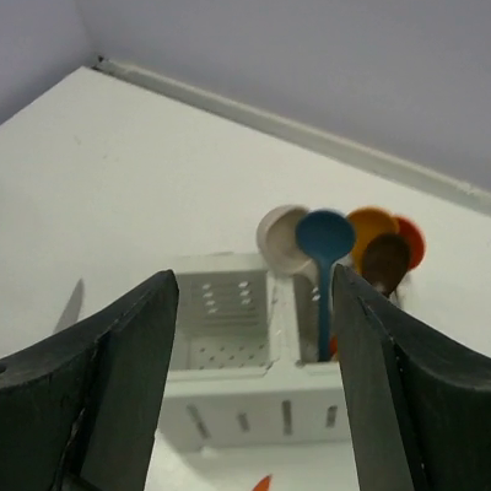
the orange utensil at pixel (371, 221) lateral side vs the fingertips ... Right.
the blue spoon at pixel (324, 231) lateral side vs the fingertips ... Right.
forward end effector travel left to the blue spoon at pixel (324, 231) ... 11.7 cm.
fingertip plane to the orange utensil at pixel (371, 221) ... 12.8 cm.
